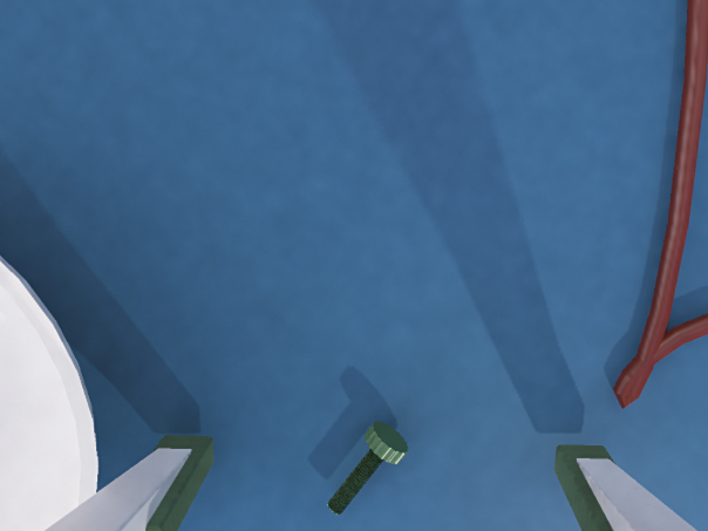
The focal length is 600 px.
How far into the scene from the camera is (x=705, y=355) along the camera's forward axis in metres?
0.126

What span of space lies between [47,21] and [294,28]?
0.153ft

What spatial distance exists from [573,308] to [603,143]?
0.115 ft

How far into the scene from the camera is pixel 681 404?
129 millimetres

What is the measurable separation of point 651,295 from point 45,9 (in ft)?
0.440

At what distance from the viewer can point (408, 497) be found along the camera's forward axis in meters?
0.137

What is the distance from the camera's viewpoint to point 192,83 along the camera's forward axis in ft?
0.391

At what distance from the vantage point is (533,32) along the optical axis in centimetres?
11.3

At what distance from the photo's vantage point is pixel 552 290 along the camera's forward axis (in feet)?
0.408

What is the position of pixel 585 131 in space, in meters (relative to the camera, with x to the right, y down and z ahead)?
(0.047, -0.027, 0.117)

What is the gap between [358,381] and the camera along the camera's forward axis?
13.1 centimetres

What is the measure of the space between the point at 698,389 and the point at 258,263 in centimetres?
10.1

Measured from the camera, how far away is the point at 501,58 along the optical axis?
11.5 centimetres

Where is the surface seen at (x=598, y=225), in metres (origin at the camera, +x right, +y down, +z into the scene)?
(0.051, -0.008, 0.121)
